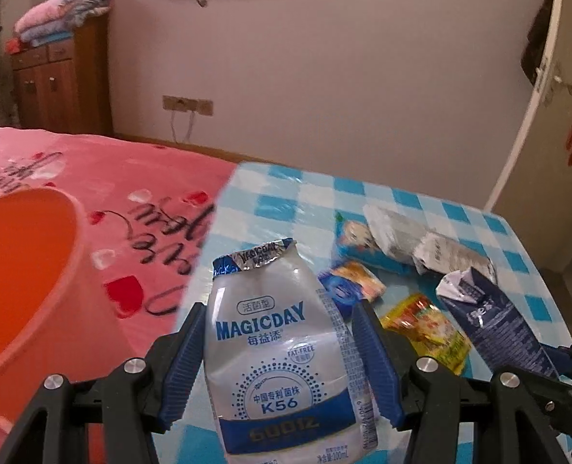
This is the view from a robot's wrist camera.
Q1. What's the spatial distance between the spot at column 238, row 207 and the spot at column 205, row 400?
[1] 0.3m [2] 0.4m
A1. [1]

Q2. What's the spatial distance between the spot at column 484, row 174 and the spot at column 269, row 29?
[1] 1.0m [2] 1.4m
A2. [2]

Q3. What's the spatial distance between the spot at column 309, row 372 and the spot at column 310, row 85?
[1] 0.6m [2] 1.5m [3] 0.9m
A3. [2]

Q4. How much more depth does the spot at column 205, row 400 have than the spot at column 309, row 372? Round it.
A4. 0.1m

Q5. Estimate the camera's range to the spot at column 269, row 29.
[1] 0.7m [2] 0.4m [3] 1.2m
A5. [3]

Q6. Distance from camera to the spot at column 238, row 207: does it exceed 1m?
[1] No [2] Yes
A6. [1]

